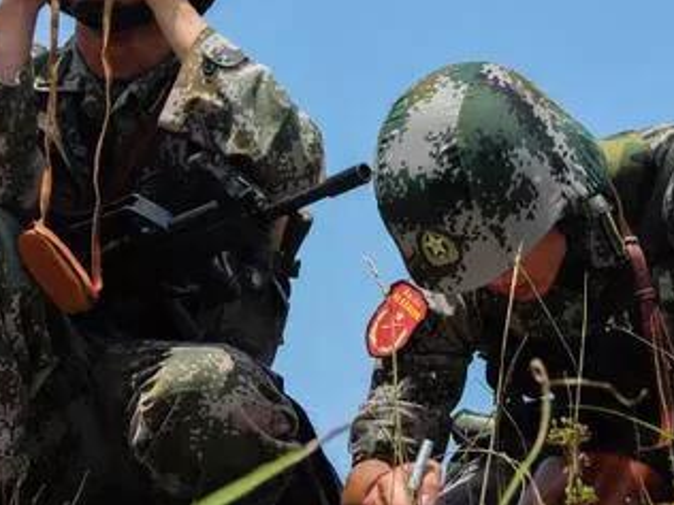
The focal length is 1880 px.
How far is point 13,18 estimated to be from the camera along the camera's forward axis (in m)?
4.78

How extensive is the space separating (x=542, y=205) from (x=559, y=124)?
0.76ft

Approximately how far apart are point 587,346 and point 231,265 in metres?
0.92

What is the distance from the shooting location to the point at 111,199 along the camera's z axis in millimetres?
4766

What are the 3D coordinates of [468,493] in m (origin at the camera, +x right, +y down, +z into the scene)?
(0.34, 0.62, 4.90)

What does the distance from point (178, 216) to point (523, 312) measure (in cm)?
90

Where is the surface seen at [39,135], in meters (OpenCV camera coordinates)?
(-0.76, -0.30, 4.79)

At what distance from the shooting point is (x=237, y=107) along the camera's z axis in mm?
4566

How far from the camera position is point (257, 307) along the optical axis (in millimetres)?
4863

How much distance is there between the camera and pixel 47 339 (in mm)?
4481

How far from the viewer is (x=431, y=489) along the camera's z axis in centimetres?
435

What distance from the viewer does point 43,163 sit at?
4750 mm

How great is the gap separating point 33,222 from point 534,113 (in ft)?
4.07

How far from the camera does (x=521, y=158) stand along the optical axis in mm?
4288

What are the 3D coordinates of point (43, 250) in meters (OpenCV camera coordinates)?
(-0.66, -0.01, 4.28)

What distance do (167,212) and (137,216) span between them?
119 millimetres

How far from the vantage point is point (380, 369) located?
4921mm

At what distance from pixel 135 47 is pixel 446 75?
0.99 m
